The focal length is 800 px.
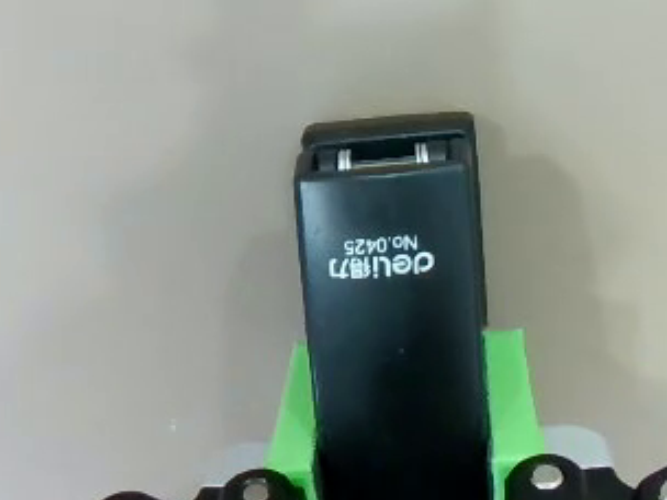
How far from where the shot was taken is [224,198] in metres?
0.160

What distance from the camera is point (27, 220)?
16.4cm

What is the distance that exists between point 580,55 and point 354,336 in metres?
0.072

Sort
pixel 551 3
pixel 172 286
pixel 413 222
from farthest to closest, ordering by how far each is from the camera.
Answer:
pixel 172 286 → pixel 551 3 → pixel 413 222

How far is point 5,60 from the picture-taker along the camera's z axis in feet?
0.496

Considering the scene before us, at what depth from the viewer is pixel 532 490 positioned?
10.7cm

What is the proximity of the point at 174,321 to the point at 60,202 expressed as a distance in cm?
3.5

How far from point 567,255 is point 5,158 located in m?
0.120

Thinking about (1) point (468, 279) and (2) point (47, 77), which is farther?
(2) point (47, 77)

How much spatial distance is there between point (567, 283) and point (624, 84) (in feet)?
0.143

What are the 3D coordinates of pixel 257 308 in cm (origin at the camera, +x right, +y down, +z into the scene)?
(-1.6, 1.3, 16.9)

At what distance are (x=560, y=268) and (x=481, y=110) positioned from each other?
38mm

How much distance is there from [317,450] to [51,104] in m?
0.087

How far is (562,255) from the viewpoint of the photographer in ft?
0.531

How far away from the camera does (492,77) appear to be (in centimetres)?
14.9

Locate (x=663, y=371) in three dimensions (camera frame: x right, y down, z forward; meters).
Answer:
(0.075, 0.029, 0.171)

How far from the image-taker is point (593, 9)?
14.3cm

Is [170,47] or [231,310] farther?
[231,310]

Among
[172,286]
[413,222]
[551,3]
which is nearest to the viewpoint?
[413,222]

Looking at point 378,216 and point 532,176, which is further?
point 532,176

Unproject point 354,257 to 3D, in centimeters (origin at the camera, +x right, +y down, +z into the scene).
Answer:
(0.3, 0.1, 12.0)

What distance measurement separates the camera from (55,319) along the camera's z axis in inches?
6.79

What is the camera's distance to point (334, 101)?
0.499ft
